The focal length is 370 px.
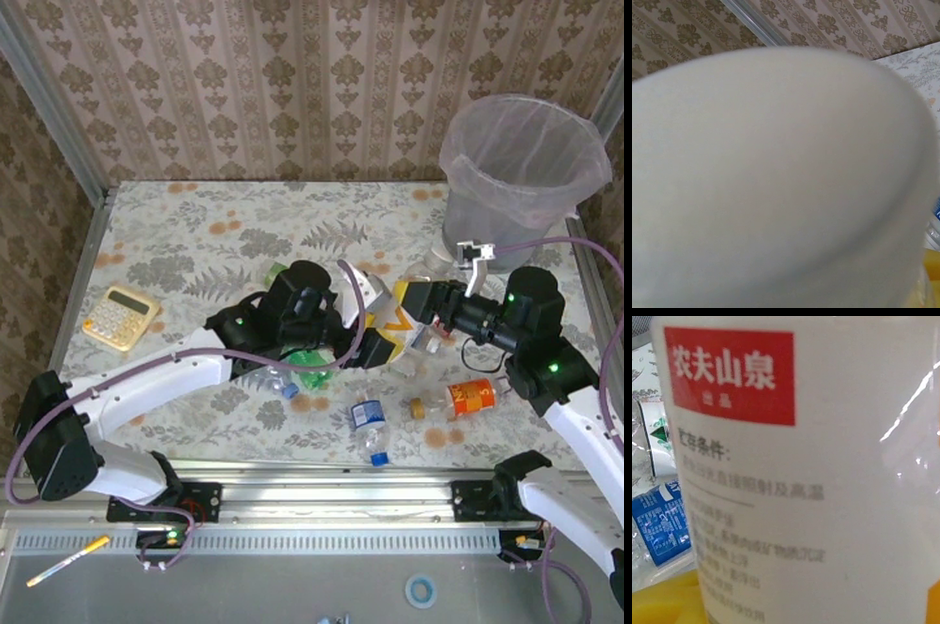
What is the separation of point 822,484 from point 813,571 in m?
0.01

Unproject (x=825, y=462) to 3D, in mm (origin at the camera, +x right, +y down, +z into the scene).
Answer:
(5, -1, 45)

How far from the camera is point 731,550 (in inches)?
2.16

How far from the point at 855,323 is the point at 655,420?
339mm

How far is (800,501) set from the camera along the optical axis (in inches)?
1.86

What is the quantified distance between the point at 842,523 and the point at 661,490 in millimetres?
272

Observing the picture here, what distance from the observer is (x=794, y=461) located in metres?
0.05

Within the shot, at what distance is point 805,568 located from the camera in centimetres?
5.0

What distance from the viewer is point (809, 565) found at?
0.164 feet

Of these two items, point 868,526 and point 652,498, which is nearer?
point 868,526

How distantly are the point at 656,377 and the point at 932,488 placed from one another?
1.430ft

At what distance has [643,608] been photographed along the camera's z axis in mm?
78

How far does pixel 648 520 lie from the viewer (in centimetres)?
28.2

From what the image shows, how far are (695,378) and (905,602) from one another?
0.138 ft

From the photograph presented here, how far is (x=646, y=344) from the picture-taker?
459 millimetres

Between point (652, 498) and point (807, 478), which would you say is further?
point (652, 498)

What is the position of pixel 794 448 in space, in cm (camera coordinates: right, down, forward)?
(0.1, -0.3, 4.5)

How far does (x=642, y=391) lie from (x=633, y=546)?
0.21 meters

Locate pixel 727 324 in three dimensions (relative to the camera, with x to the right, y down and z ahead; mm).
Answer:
(-7, -17, 43)

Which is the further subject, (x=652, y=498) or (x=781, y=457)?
(x=652, y=498)

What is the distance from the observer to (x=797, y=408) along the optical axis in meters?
0.04
